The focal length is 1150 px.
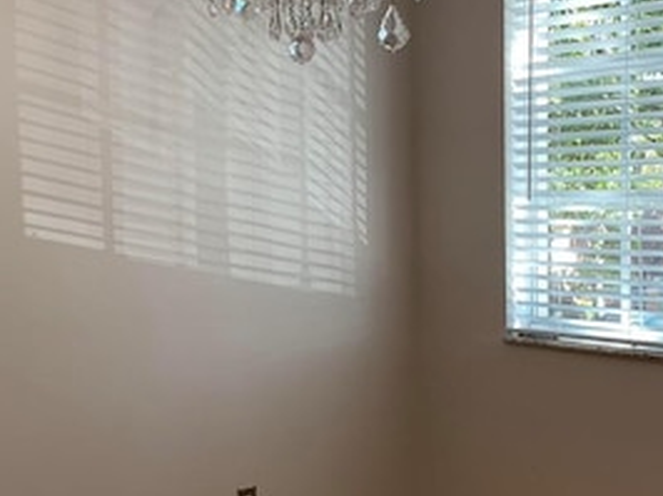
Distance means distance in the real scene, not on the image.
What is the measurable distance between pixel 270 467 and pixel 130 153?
3.46 ft

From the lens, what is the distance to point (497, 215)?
356 cm

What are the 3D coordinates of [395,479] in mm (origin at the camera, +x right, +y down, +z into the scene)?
(211, 770, 3827)

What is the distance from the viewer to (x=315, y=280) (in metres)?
3.57

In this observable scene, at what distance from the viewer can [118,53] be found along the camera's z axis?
3104 millimetres

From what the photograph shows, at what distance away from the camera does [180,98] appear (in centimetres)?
324

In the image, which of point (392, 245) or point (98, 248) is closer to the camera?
point (98, 248)

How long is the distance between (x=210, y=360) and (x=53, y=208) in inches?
26.1

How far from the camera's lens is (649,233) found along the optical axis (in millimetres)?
3172

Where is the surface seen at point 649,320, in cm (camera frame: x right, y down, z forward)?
(88, 20, 320)

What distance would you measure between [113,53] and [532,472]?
176 cm

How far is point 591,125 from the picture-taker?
10.8ft

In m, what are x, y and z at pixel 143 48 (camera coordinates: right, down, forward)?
(-0.52, -0.55, 3.15)

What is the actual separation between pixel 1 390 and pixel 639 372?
1.72 m

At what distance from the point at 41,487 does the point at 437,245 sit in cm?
148

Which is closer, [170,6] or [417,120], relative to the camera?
[170,6]

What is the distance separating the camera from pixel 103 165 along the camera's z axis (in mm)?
3084

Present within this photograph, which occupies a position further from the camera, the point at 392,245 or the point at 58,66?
the point at 392,245

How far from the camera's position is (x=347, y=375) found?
368 centimetres

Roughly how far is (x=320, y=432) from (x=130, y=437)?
68 cm

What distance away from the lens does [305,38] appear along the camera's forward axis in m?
2.04
